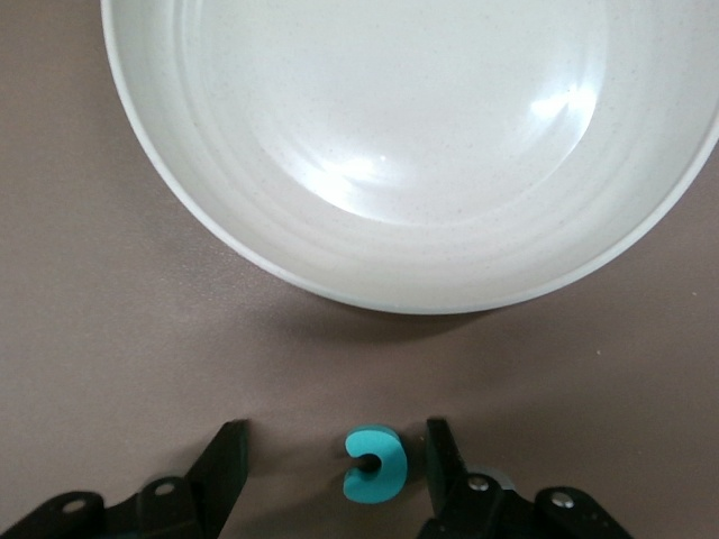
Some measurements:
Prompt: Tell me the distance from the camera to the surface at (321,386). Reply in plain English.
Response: The camera is 15.4 centimeters from the surface at (321,386).

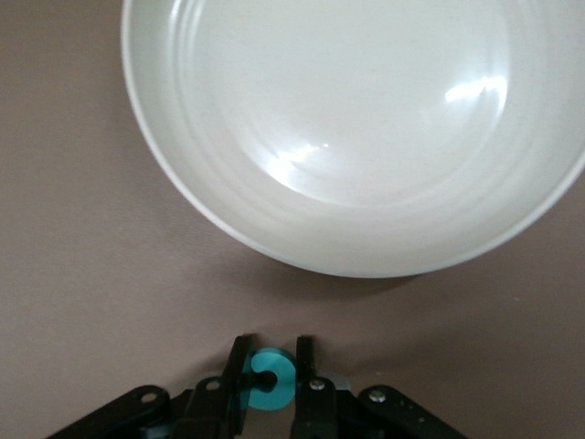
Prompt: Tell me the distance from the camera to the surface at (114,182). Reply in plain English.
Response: The camera is 16.5 centimeters from the surface at (114,182).

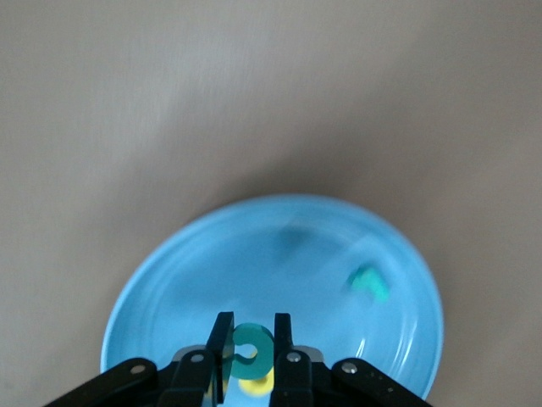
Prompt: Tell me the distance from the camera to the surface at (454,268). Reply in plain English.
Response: The camera is 22.1 centimeters from the surface at (454,268).

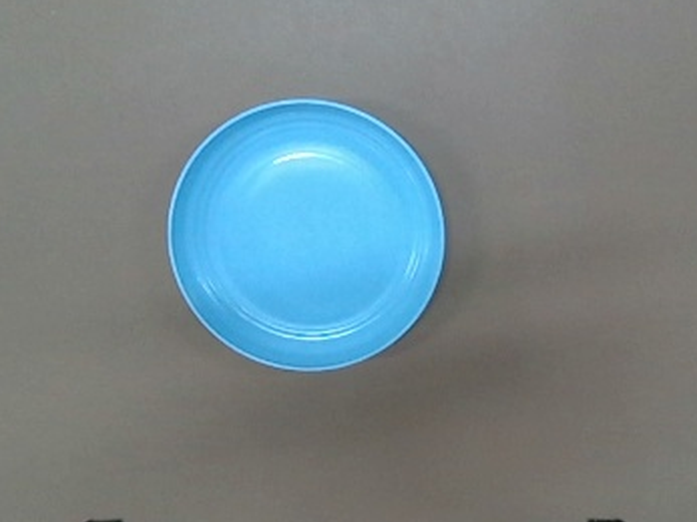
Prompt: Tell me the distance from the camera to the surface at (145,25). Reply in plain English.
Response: The camera is 56.3 centimeters from the surface at (145,25).

